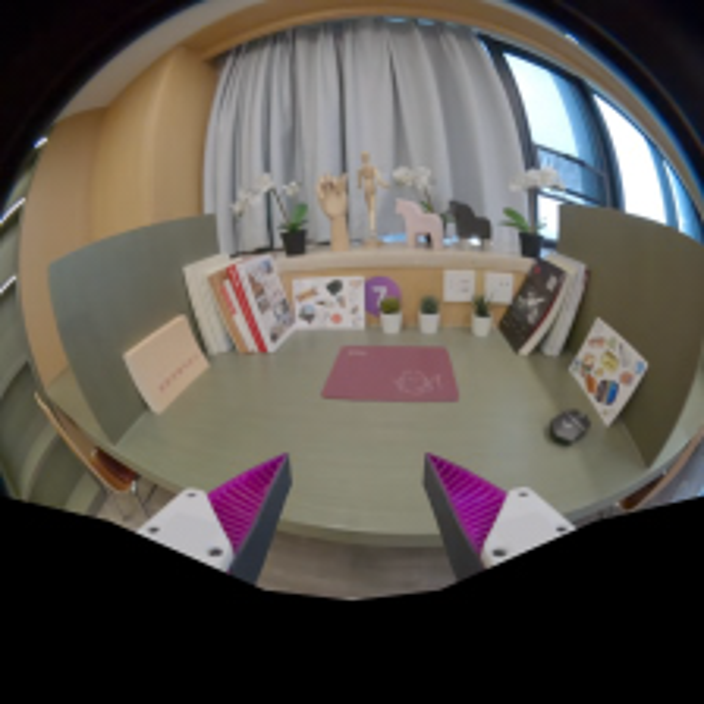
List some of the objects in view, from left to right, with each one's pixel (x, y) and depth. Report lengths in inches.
1. book: [168, 363], 21.2 in
2. book: [212, 331], 27.0 in
3. book: [227, 306], 25.5 in
4. book: [268, 312], 27.6 in
5. white orchid plant: [293, 221], 30.3 in
6. book: [319, 303], 31.2 in
7. wooden hand model: [334, 190], 27.2 in
8. maroon desk mat: [359, 372], 23.1 in
9. wooden mannequin figure: [369, 177], 29.7 in
10. small potted plant: [391, 312], 29.1 in
11. pink horse figurine: [419, 224], 28.5 in
12. white orchid plant: [419, 180], 28.6 in
13. small potted plant: [429, 315], 27.7 in
14. small potted plant: [482, 319], 26.3 in
15. book: [539, 297], 22.4 in
16. white orchid plant: [542, 177], 19.0 in
17. book: [554, 341], 21.8 in
18. black computer mouse: [570, 425], 13.3 in

